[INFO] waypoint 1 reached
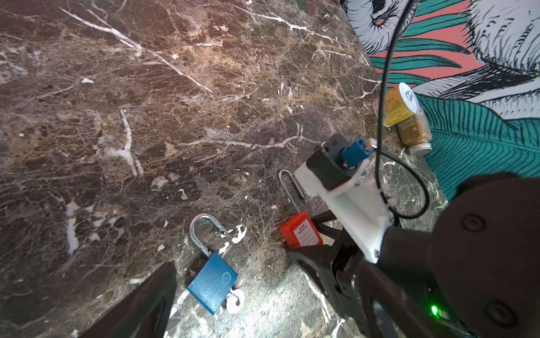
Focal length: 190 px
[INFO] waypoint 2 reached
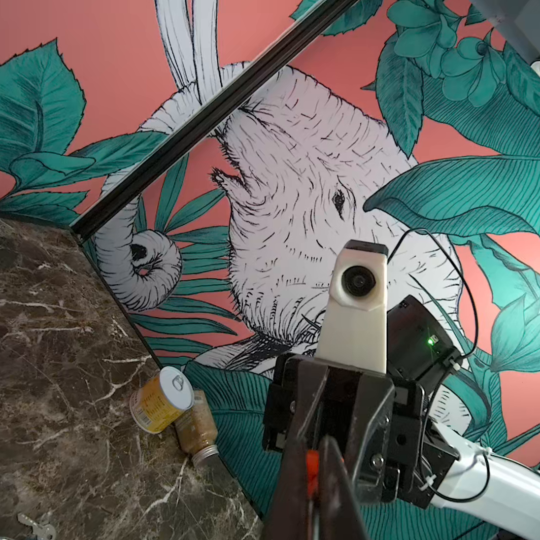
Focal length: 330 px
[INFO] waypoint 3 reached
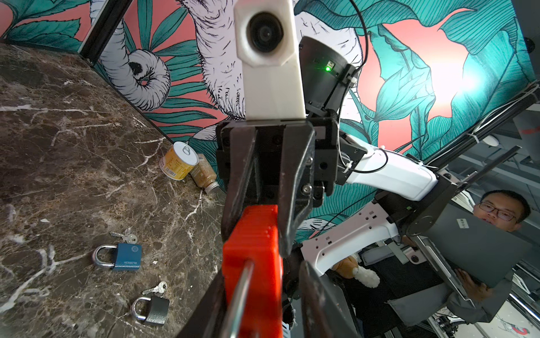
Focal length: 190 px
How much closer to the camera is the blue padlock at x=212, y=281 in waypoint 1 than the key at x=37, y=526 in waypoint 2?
14.9 centimetres

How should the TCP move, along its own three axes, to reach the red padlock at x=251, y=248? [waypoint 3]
left: 0.4 centimetres, up: 3.1 centimetres, back: 1.3 centimetres

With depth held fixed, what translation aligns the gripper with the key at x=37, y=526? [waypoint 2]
left: 26.5 centimetres, down: 27.3 centimetres

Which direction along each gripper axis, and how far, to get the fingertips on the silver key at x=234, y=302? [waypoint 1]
left: 2.8 centimetres, down: 11.2 centimetres, forward: 4.9 centimetres

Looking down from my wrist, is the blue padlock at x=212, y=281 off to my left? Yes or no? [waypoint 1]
yes

